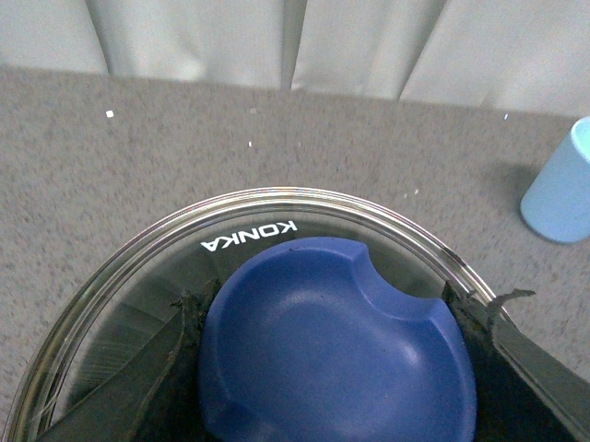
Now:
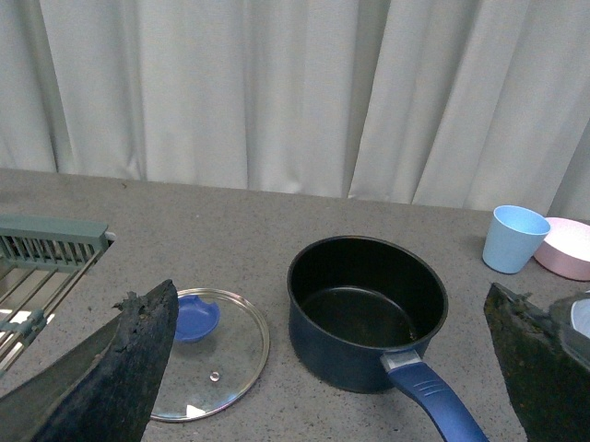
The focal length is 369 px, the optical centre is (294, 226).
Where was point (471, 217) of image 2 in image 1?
[496, 125]
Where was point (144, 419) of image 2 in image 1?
on the gripper
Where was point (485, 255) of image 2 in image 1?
[526, 206]
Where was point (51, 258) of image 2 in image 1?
out of view
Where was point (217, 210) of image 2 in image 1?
[35, 121]
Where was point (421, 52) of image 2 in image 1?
out of view
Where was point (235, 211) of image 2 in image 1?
[73, 123]
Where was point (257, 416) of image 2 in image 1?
out of view
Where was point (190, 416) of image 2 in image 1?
out of view
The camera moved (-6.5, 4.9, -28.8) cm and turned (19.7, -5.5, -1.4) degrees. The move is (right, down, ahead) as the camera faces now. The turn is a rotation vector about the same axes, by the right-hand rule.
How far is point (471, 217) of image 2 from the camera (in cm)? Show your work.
Same point in image 1: (496, 125)
Lens distortion: small
With the camera's turn undone = (496, 125) rotated by (-19.7, 5.5, 1.4) degrees = (538, 258)
Disparity in x = 538 - 471 = 67 px
Pixels from centre = 538 - 294 = 244 px
Depth = (focal length * move right - pixels from centre * move ahead) / disparity = (369 * (-6.5) - 244 * (-28.8)) / 67 = (-2398.5 - (-7027.2)) / 67 = 4628.7 / 67 = 69.1 cm
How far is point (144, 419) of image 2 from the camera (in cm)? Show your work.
Same point in image 1: it moves with the camera, so can't triangulate
Estimated depth: about 8.3 cm
